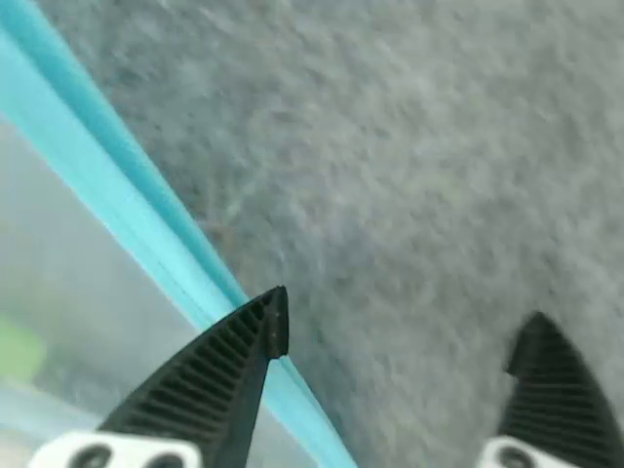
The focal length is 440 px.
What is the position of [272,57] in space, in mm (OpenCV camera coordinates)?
(-15, -55, 137)

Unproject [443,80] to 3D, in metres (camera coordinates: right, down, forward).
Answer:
(0.039, -0.050, 0.143)

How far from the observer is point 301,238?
146mm

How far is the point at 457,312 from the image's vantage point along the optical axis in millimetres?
155

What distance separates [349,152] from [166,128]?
0.190 feet

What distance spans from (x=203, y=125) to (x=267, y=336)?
0.225ft

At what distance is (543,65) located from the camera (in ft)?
0.478

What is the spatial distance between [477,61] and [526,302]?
8.4 cm

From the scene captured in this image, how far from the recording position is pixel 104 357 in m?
0.144

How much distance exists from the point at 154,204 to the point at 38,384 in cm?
7.2

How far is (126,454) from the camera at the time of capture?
7.1 cm

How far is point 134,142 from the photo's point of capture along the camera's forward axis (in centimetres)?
13.5

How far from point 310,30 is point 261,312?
8.7cm

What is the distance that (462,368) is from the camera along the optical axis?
0.518ft

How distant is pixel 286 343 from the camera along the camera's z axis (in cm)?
12.6

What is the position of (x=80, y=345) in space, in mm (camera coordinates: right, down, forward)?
(-78, 36, 143)

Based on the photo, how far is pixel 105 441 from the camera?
2.88 inches

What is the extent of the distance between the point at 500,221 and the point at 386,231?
4.0 centimetres
